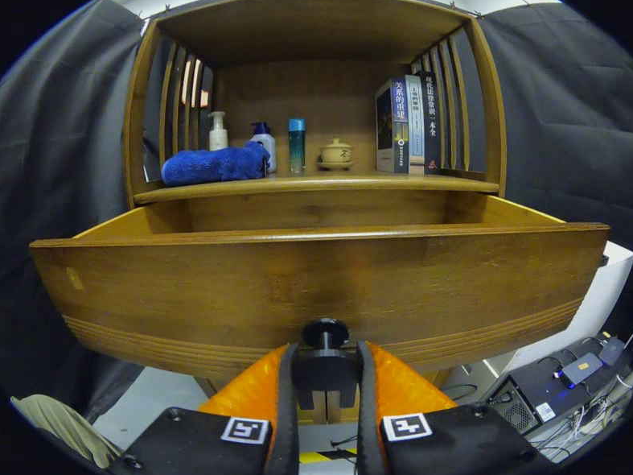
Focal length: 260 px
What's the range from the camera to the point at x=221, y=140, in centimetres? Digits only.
56.1
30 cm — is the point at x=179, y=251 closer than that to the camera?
Yes
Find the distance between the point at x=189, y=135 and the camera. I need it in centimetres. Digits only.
48.4
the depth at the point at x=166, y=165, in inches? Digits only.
14.4
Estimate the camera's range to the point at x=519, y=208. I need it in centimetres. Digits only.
24.7
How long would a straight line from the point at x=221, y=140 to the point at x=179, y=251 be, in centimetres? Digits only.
52.8
